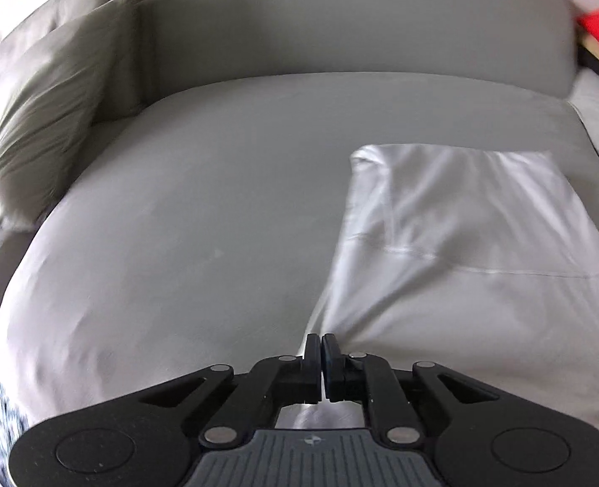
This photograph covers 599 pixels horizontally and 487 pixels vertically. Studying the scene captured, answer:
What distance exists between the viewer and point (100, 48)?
41.9 centimetres

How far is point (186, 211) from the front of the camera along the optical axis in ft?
0.975

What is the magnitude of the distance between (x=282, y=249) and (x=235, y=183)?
4.25 inches

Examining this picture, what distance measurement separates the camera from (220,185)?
0.317 meters

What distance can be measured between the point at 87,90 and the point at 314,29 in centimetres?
42.9

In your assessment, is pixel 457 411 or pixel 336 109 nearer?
pixel 457 411

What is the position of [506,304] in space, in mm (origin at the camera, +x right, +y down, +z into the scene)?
(135, 38, 170)

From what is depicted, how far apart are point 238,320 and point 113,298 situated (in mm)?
126

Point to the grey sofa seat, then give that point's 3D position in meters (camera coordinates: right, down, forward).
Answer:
(186, 226), at (-0.107, -0.017, 0.283)

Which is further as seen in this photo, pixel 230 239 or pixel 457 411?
pixel 230 239

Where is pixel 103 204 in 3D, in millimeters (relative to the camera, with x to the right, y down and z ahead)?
(-248, -53, 338)

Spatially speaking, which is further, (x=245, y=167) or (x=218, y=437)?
(x=245, y=167)

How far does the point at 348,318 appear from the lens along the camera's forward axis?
17.6 cm

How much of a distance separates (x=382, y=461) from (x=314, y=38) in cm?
59.6

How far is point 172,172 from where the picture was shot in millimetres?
352

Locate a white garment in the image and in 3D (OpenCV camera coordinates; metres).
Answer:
[472, 247], at (0.124, 0.001, 0.201)

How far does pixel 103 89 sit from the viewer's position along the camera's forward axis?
18.70 inches

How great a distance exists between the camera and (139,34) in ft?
1.680

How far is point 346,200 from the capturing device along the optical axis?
274 mm
